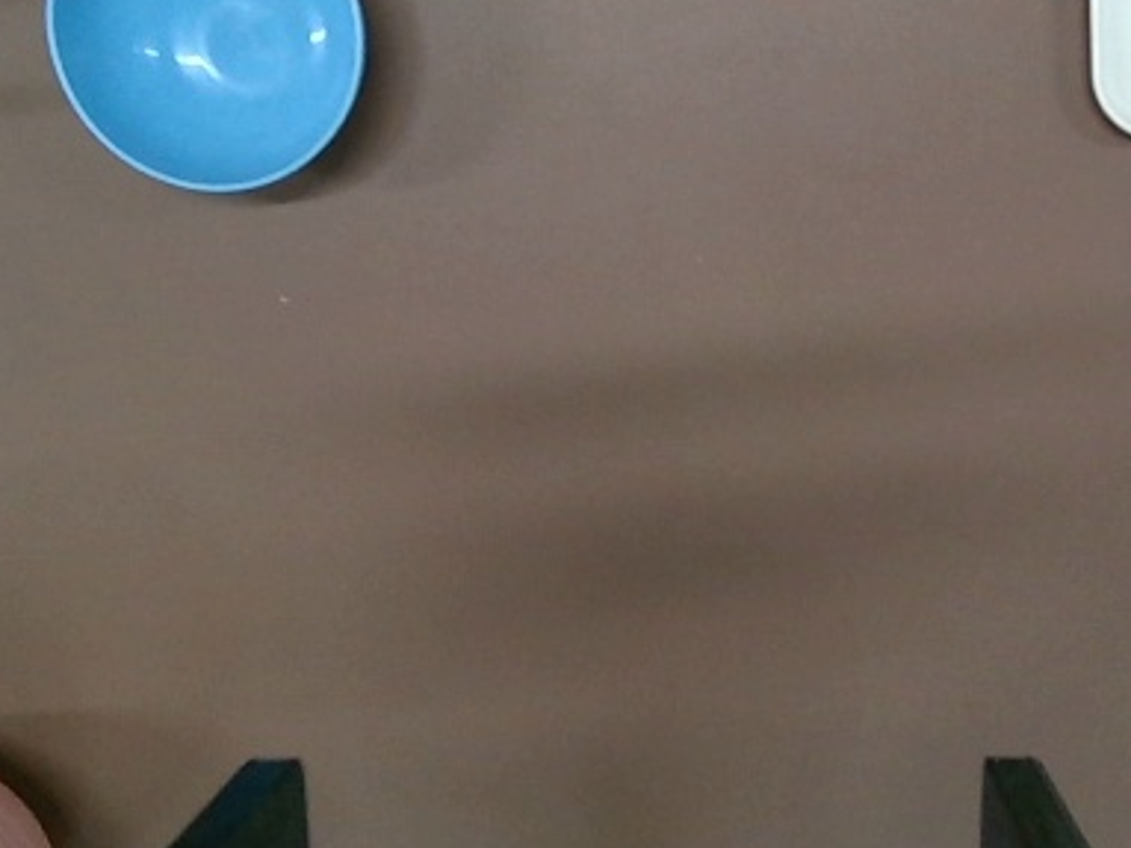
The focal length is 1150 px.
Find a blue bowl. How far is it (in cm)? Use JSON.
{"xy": [202, 4], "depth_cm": 51.8}
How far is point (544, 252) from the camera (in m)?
0.560
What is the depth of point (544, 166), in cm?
55.2
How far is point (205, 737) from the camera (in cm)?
61.4
